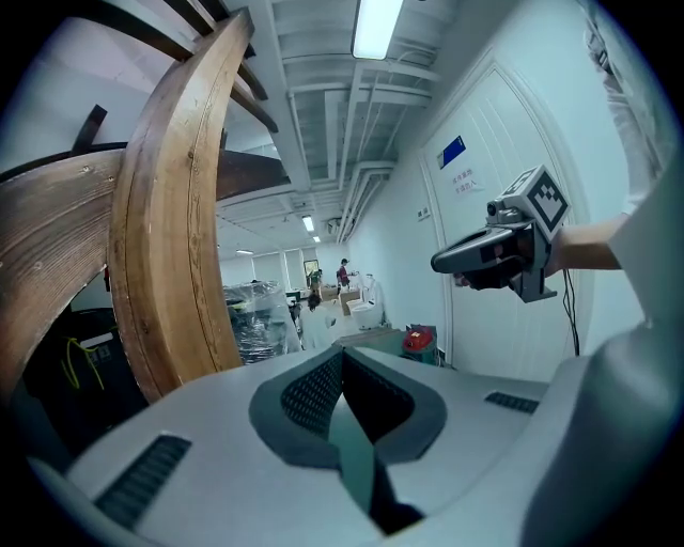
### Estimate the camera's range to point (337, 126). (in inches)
44.5

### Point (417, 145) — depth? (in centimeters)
121.8

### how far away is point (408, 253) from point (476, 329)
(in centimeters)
119.9

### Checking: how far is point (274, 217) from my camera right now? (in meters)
3.341

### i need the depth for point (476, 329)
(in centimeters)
96.3

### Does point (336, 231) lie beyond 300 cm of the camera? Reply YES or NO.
YES

